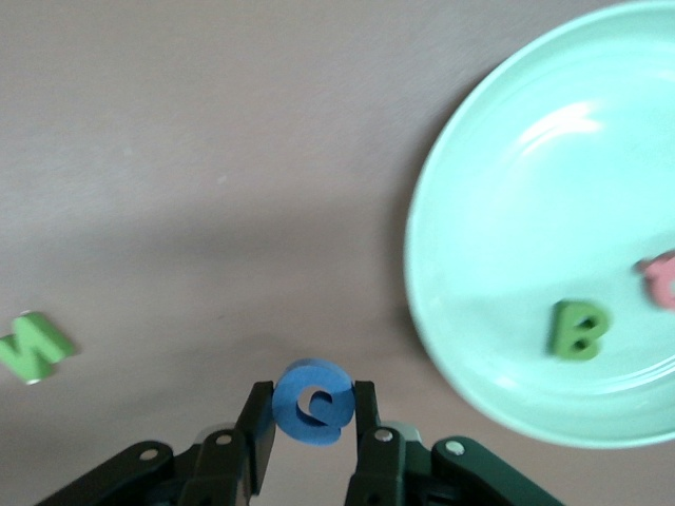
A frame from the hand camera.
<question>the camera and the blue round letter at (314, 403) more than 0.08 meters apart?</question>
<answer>yes</answer>
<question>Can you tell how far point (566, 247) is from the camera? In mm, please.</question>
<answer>The camera is 202 millimeters from point (566, 247).</answer>
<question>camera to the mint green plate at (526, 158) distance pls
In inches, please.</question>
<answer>Estimated at 7.6 inches.</answer>
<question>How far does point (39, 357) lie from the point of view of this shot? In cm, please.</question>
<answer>Somewhere near 22.2 centimeters.</answer>
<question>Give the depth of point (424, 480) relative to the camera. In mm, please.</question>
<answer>The camera is 105 millimeters from point (424, 480).</answer>
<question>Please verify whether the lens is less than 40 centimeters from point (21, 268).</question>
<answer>yes</answer>
